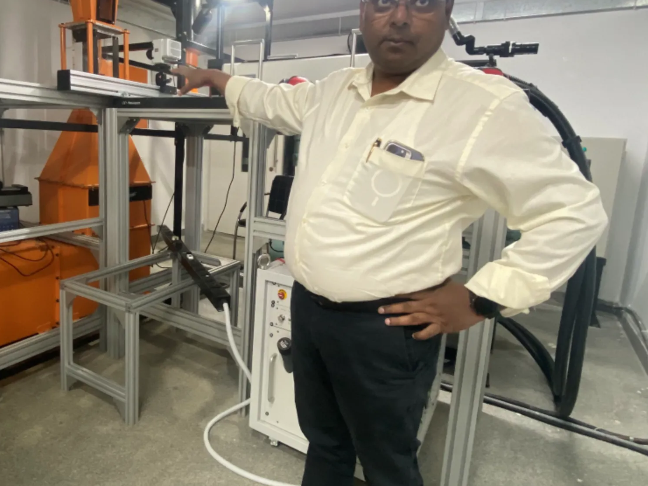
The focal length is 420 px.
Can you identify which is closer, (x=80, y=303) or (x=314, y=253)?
(x=314, y=253)

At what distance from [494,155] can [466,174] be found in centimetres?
6

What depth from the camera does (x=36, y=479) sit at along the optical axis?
148cm

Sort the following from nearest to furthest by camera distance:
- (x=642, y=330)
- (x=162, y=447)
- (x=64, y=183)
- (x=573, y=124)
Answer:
(x=162, y=447), (x=64, y=183), (x=642, y=330), (x=573, y=124)

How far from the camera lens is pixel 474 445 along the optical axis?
84.3 inches

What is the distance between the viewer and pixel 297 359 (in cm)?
118

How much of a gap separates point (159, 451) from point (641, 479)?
1965 millimetres

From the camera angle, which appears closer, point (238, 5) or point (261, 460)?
point (261, 460)

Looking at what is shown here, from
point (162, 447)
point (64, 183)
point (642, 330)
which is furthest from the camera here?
point (642, 330)

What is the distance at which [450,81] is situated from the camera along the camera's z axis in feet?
3.08

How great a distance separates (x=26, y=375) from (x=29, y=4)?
279 cm

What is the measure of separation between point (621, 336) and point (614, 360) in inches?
19.4

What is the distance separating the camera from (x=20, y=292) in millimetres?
1927

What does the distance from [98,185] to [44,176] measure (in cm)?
48

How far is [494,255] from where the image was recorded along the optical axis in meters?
1.42

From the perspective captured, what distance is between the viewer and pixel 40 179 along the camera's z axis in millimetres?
2309

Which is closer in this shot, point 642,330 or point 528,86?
point 528,86

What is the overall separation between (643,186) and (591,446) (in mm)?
2358

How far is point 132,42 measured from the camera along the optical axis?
3.80m

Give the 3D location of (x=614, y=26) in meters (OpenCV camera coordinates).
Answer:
(2.26, -1.75, 3.69)

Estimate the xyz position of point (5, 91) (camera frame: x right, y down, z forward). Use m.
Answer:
(-1.30, -0.62, 1.47)

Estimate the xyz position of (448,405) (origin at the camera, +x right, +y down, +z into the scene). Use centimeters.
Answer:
(60, 82, 242)

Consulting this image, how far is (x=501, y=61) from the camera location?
13.0 feet
